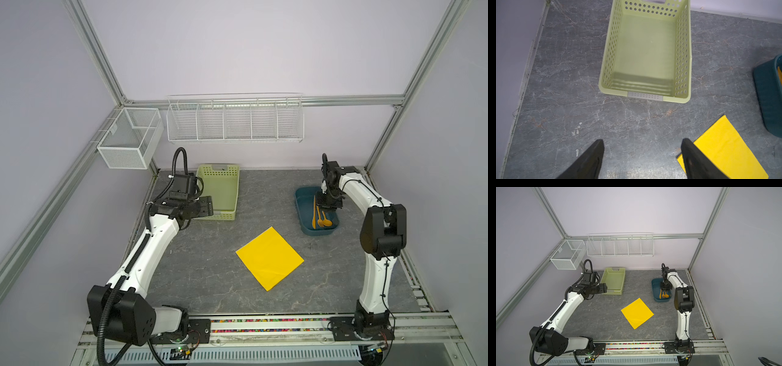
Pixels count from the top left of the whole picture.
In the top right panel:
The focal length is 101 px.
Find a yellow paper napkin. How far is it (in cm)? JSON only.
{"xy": [725, 147], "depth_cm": 29.9}
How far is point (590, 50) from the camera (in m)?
0.32
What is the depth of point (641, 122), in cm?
29.3
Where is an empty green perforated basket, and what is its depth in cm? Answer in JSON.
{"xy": [684, 62], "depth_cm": 27.4}
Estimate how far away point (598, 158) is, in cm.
8.6
